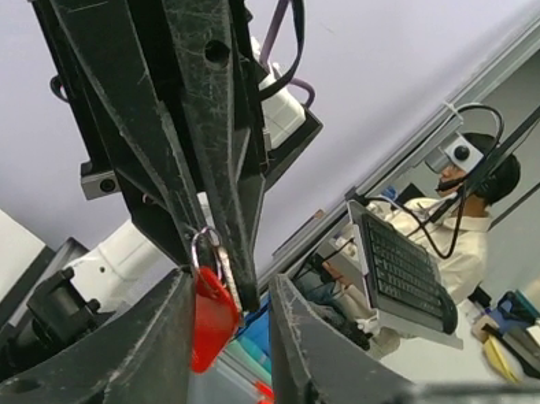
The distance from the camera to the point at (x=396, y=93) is 85 centimeters.
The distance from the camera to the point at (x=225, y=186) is 16 centimeters.
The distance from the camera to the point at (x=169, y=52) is 18 centimeters.
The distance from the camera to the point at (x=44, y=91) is 82 centimeters.
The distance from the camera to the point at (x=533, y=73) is 451 centimeters.
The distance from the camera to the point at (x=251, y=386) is 103 centimeters.
